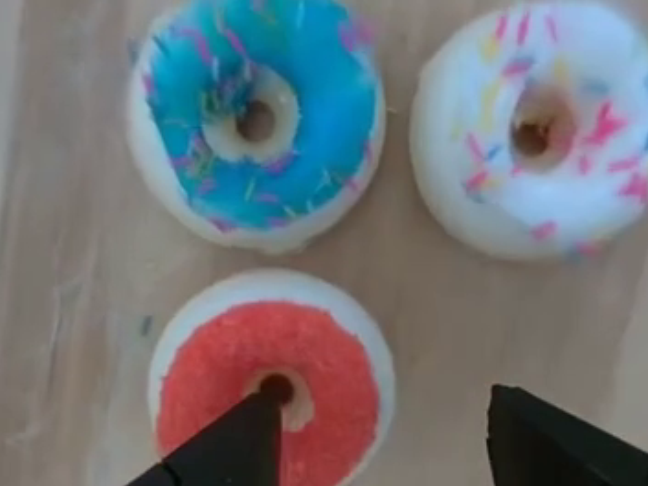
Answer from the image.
Operator: To approach the white sprinkled donut near (542, 110) from the side away from the tiny red donut near (268, 336), do I come in from the right or left, in the camera view?
Robot: right
Operator: A scan reads the image's pixels row by row starting from the top. Which does it reach first, the tiny red donut near (268, 336) or the white sprinkled donut near (542, 110)?
Robot: the white sprinkled donut
Operator: If the image were displayed upside down on a monitor, which of the tiny red donut near (268, 336) or the white sprinkled donut near (542, 110) would a viewer see further down the screen?
Robot: the white sprinkled donut
Operator: Held up as a printed transparency and seen from its printed side, which side of the tiny red donut near (268, 336) would the white sprinkled donut near (542, 110) be on, left or right?
Robot: right
